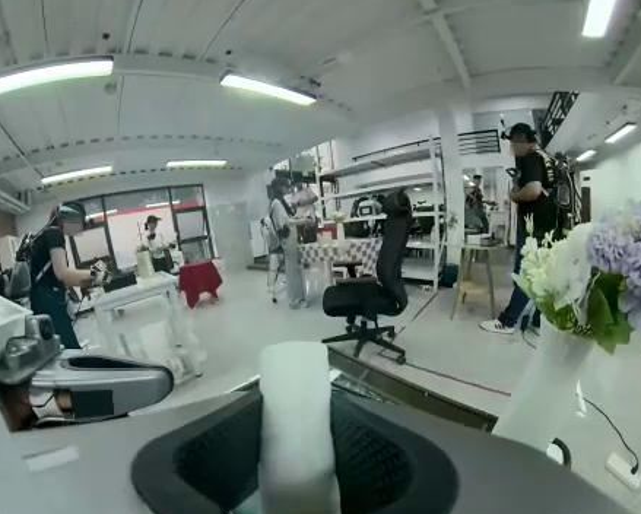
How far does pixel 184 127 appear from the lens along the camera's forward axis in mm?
2934

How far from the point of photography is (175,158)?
373.9cm

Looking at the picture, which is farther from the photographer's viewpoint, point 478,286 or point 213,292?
point 213,292

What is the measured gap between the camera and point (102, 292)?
1.109m

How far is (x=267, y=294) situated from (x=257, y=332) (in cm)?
127.6

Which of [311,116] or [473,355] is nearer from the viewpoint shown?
[473,355]

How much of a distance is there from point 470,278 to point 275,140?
431.8 centimetres

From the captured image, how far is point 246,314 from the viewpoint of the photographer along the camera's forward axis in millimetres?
2619

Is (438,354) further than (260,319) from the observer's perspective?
No

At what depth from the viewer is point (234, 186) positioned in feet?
17.315

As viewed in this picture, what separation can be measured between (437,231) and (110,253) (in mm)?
6042

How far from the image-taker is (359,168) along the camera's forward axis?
3.582m

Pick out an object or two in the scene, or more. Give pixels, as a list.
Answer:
- roll (297,362)

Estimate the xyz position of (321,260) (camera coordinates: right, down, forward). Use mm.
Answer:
(16, 36, 2318)

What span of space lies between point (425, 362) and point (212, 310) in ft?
9.033

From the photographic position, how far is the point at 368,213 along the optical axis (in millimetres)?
3397

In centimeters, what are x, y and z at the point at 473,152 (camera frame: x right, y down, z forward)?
(479.4, -336.4, 605.5)

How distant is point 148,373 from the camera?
0.122 m
